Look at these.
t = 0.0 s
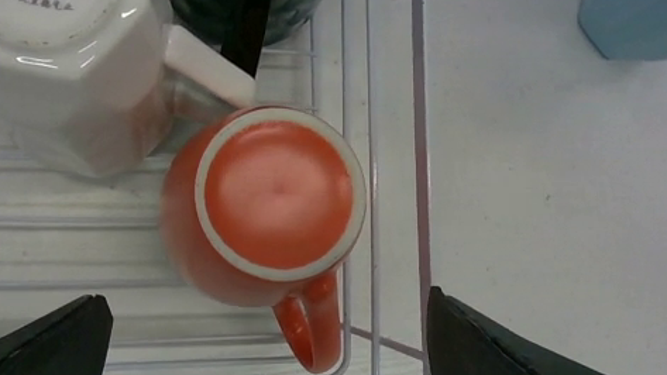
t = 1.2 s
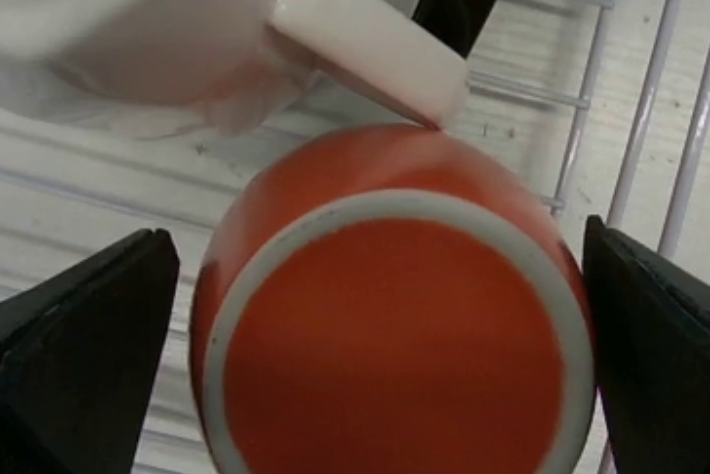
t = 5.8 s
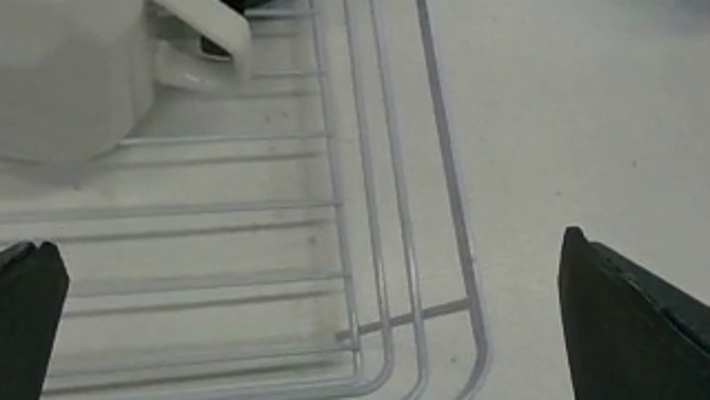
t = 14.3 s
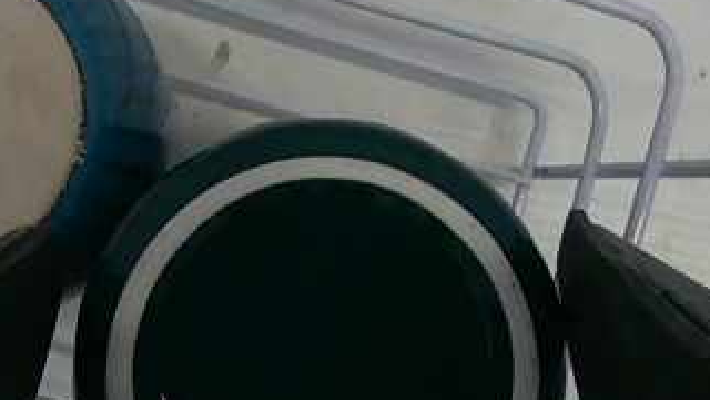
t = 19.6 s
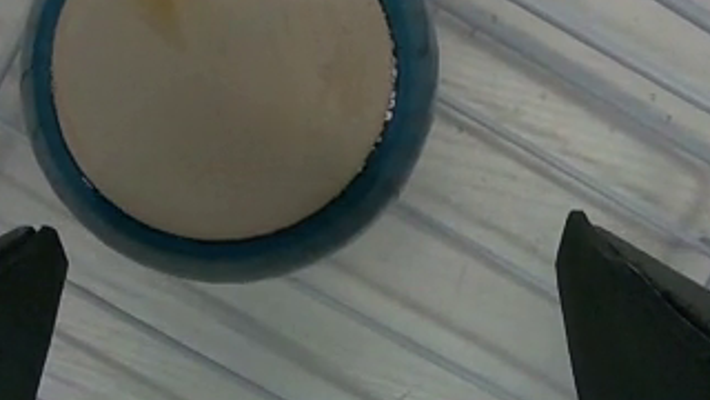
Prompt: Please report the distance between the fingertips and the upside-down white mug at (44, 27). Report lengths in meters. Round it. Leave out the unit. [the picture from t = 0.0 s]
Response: 0.11

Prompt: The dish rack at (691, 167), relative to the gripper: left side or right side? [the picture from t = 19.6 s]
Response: right

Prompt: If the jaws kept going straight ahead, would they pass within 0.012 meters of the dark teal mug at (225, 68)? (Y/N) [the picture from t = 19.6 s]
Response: N

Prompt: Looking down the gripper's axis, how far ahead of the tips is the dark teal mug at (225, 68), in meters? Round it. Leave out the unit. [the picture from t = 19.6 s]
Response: 0.03

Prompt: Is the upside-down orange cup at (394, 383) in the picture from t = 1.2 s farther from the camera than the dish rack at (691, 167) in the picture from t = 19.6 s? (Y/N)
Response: N

